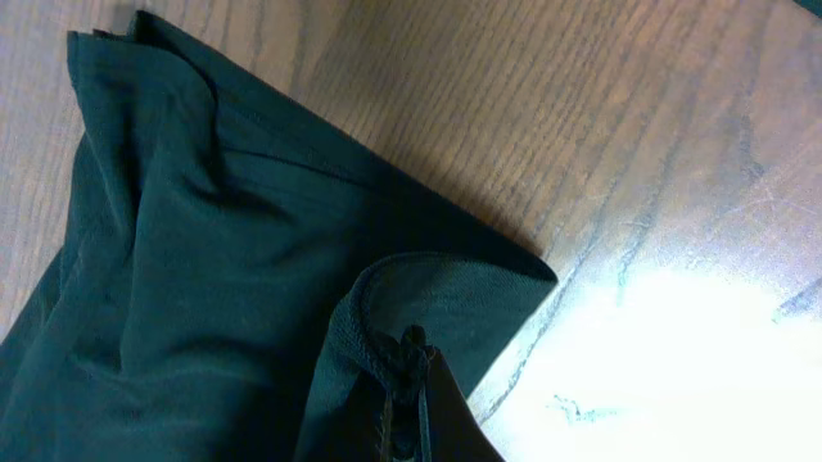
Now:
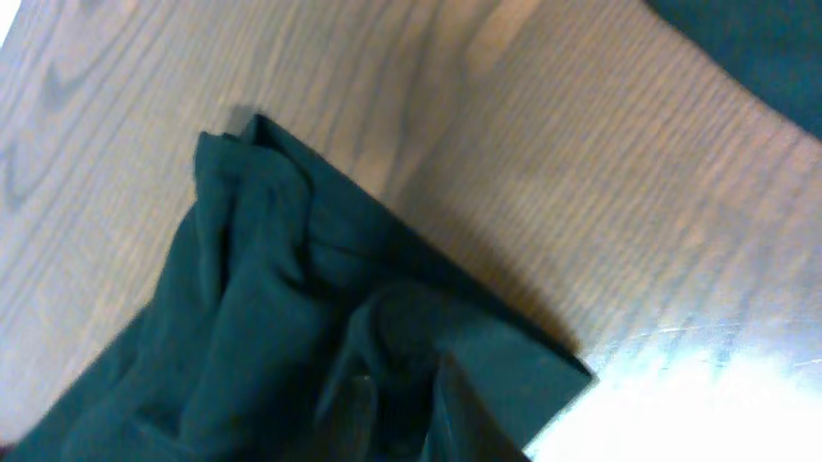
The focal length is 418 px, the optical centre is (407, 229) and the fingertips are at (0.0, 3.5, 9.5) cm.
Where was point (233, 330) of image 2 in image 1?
[154, 254]
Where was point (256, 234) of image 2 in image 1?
[157, 145]
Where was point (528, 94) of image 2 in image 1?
out of view
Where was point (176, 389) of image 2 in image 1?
[109, 323]
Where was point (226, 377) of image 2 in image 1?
[157, 304]
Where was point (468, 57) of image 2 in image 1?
out of view
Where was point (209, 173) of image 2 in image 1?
[89, 79]
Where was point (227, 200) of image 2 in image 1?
[120, 112]
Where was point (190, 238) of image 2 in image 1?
[87, 158]
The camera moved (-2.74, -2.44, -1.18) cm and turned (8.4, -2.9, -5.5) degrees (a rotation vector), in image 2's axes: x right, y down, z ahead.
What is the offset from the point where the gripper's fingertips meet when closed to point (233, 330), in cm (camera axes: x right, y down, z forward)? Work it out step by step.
Match in image 1: (154, 254)
Lens distortion: small
Without the rotation = (154, 254) rotated by (-8.4, 2.9, 5.5) degrees = (174, 291)
Shift in x = 174 - 233 = -59 px
Pixels from centre = 174 - 407 = -233 px
Depth = (focal length * move right - pixels from centre * move ahead) / shift = (418 * (-2.74) - (-233) * (-1.18)) / (-59) = (-1145.32 - 274.94) / (-59) = -1420.26 / (-59) = 24.1 cm
Right of the camera = (x - centre x) * depth / focal length = (233 - 407) * 24.1 / 418 = -10.0 cm
Down from the camera = (y - centre y) * depth / focal length = (330 - 229) * 24.1 / 418 = 5.8 cm
Offset = (right, down, depth) - fingertips = (-10.0, 5.8, 24.1) - (0.0, 3.5, 9.5) = (-10.0, 2.3, 14.6) cm
Is that point where the fingertips would close? no
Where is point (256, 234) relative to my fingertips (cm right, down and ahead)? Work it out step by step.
Match in image 1: (157, 145)
Lens distortion: small
Without the rotation = (157, 145) rotated by (-8.4, 2.9, 5.5) degrees = (196, 187)
Shift in x = 196 - 256 = -60 px
Pixels from centre = 196 - 407 = -211 px
Depth = (focal length * move right - pixels from centre * move ahead) / shift = (418 * (-2.74) - (-211) * (-1.18)) / (-60) = (-1145.32 - 248.98) / (-60) = -1394.3 / (-60) = 23.2 cm
Right of the camera = (x - centre x) * depth / focal length = (256 - 407) * 23.2 / 418 = -8.4 cm
Down from the camera = (y - centre y) * depth / focal length = (234 - 229) * 23.2 / 418 = 0.3 cm
Offset = (right, down, depth) - fingertips = (-8.4, 0.3, 23.2) - (0.0, 3.5, 9.5) = (-8.4, -3.2, 13.7) cm
Is that point where the fingertips would close? no
